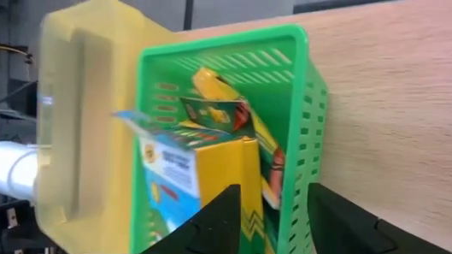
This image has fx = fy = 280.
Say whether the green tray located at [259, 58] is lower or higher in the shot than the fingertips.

Higher

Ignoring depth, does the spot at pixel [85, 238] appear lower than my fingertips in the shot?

Yes

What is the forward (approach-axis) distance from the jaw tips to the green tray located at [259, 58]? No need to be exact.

2 in

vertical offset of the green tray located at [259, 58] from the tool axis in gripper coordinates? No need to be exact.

Up 2 in

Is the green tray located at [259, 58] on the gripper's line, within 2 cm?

No

